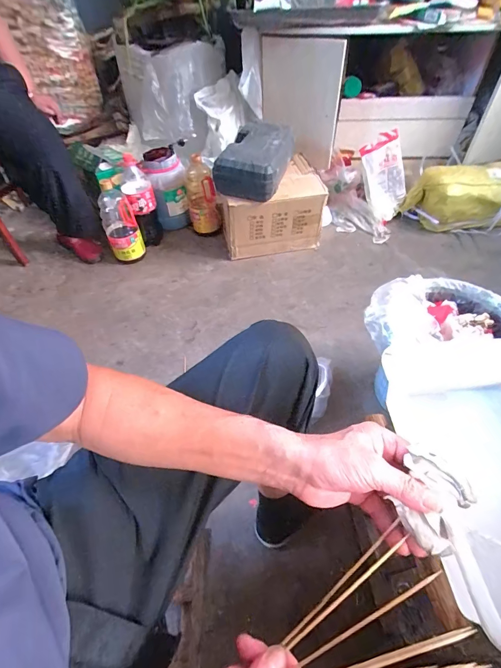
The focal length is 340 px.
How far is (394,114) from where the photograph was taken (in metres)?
1.22

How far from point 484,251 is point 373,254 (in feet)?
1.21

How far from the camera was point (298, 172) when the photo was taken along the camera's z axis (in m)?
1.10

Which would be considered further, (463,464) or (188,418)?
(463,464)

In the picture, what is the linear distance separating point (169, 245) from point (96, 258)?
0.865 feet

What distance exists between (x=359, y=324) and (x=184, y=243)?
712mm

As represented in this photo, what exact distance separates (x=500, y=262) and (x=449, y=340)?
0.66 meters

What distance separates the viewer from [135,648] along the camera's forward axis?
0.30 metres

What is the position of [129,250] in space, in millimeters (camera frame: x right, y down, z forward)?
(-416, -286, 1159)

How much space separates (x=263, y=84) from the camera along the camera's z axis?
1.18 metres

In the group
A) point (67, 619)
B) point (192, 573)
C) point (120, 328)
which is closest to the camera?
point (67, 619)

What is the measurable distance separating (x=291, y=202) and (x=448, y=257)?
0.57m

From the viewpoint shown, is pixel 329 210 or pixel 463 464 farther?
pixel 329 210

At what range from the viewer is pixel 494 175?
3.891 feet

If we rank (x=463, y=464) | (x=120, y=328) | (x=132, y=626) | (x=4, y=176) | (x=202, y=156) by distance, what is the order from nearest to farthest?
(x=132, y=626) < (x=463, y=464) < (x=120, y=328) < (x=4, y=176) < (x=202, y=156)

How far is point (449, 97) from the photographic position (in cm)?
118.9

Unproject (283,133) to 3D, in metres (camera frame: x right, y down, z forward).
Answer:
(0.101, -0.607, 1.024)

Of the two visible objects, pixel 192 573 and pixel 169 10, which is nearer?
pixel 192 573

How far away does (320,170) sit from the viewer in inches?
54.22

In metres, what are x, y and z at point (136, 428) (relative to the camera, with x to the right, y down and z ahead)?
(-0.107, 0.089, 0.319)

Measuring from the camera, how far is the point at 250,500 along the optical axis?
0.73 m

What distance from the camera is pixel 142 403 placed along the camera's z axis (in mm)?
324

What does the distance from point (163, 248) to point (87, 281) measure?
0.29m
